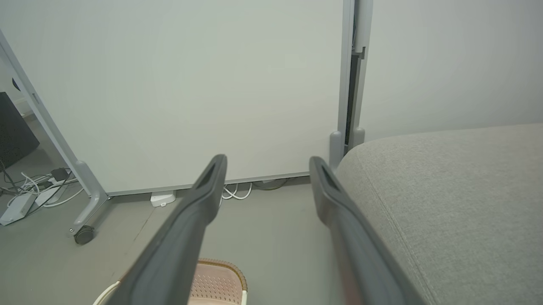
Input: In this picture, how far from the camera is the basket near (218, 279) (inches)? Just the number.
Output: 18.5
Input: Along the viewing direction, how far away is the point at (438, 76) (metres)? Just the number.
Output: 0.622
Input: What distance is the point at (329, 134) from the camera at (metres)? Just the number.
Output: 0.722
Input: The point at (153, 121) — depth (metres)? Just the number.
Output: 0.679
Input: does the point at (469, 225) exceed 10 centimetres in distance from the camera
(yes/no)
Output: Yes.
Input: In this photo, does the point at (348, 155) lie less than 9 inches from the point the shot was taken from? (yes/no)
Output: No.
